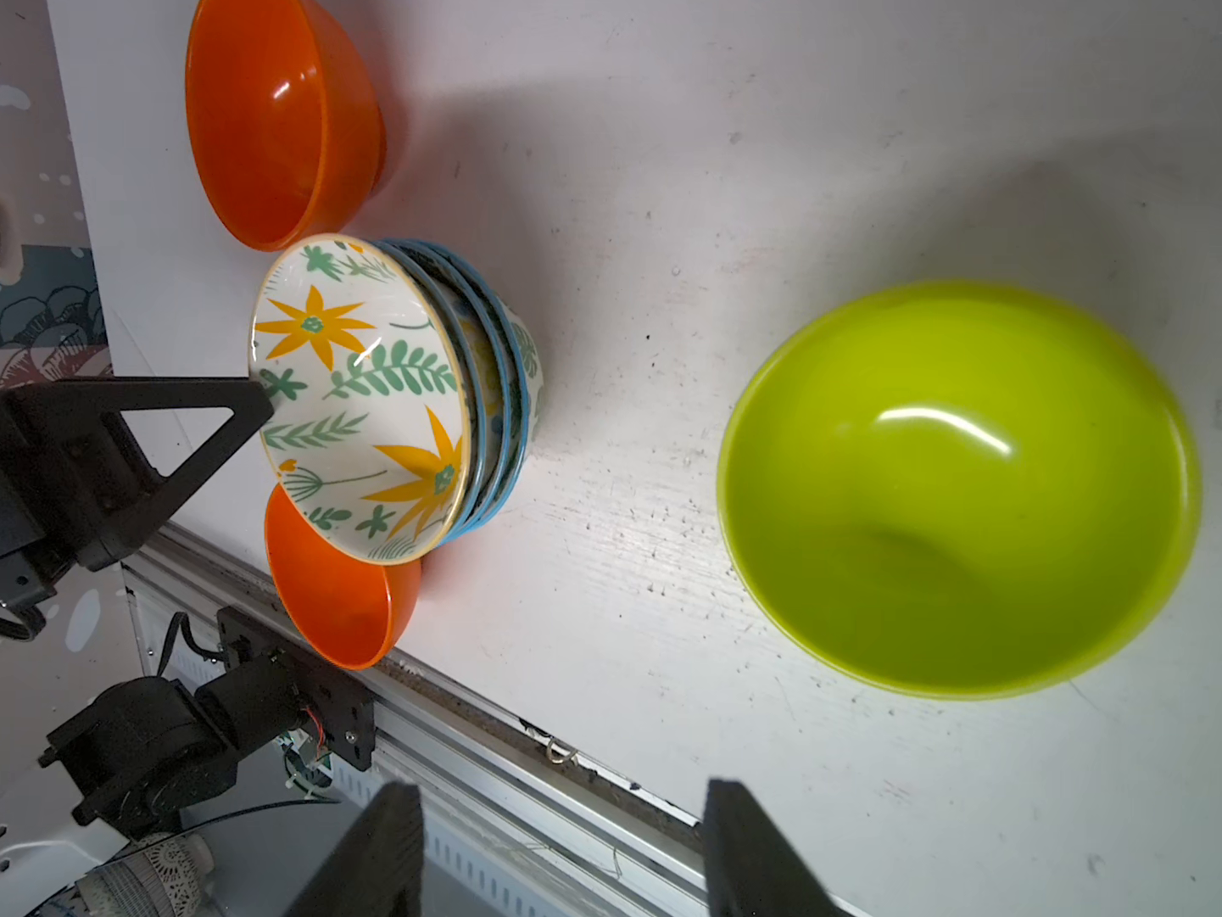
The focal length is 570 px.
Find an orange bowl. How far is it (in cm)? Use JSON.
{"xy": [283, 120], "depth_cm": 30.1}
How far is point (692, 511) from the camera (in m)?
0.255
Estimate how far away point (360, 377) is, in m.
0.262
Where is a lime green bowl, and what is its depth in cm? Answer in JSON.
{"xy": [962, 487], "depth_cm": 19.0}
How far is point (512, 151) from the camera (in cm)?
25.9
